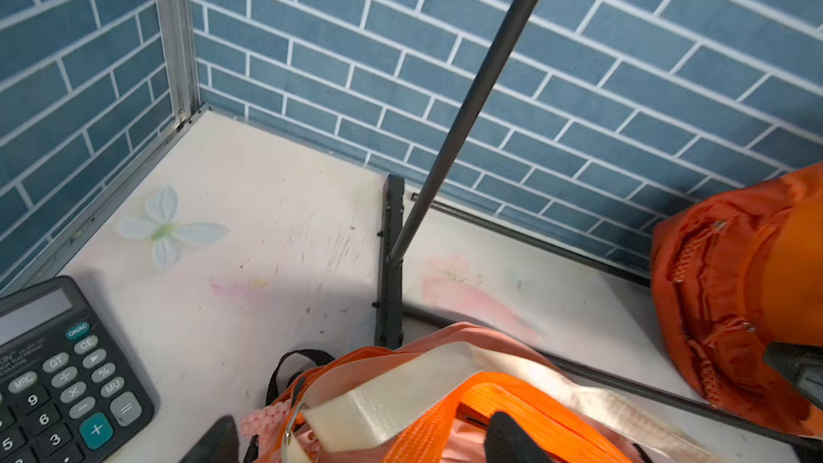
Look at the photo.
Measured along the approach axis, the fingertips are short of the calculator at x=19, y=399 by 11 cm.
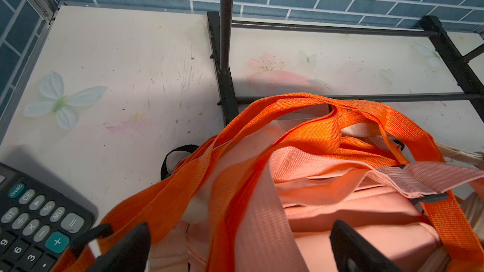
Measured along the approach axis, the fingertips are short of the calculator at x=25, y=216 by 9 cm.
